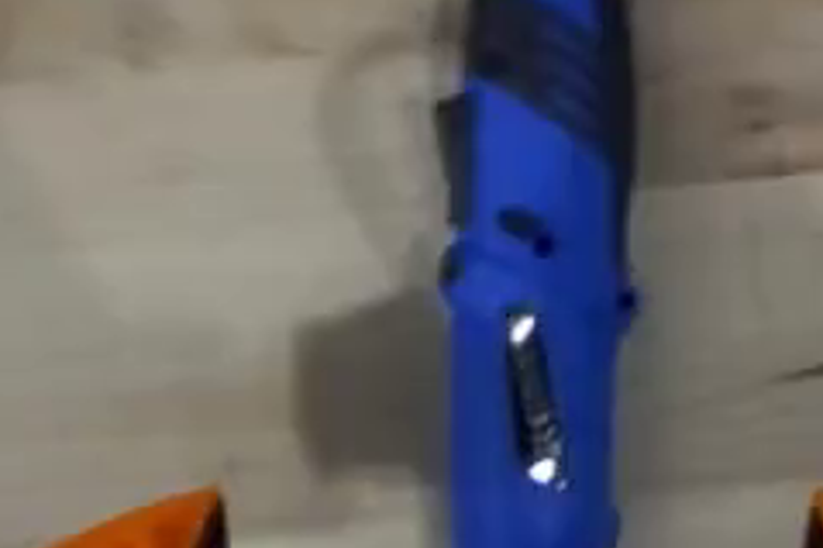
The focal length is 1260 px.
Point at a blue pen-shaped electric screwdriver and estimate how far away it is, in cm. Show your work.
Position in the image: (538, 115)
Edges: (442, 286), (631, 286)
Span in pixels = 631 - 442 = 189 px
Physical span ≈ 5.2 cm
Distance = focal length * physical span / span in pixels = 1260 * 5.2 / 189 = 34.7 cm
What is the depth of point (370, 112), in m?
0.37
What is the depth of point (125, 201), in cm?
36.8
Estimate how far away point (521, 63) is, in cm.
33.4
